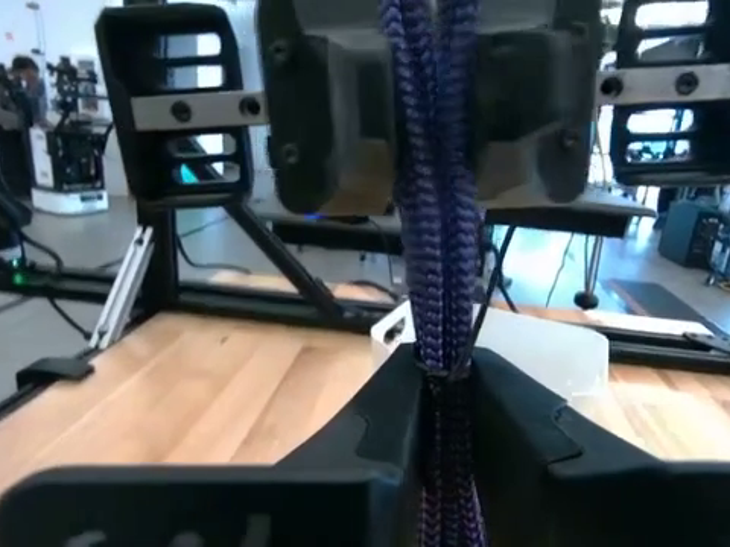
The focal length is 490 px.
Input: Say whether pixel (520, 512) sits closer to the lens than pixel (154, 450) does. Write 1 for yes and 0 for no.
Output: 1
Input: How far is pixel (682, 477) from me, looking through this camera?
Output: 3.5 centimeters.
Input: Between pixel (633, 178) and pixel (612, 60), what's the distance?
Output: 3.3 centimeters.
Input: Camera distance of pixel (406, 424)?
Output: 6.9 centimeters.
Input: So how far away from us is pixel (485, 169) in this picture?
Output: 8.8 centimeters.
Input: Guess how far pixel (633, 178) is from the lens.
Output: 13.4 centimeters.
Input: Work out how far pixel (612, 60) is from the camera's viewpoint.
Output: 13.1 centimeters.
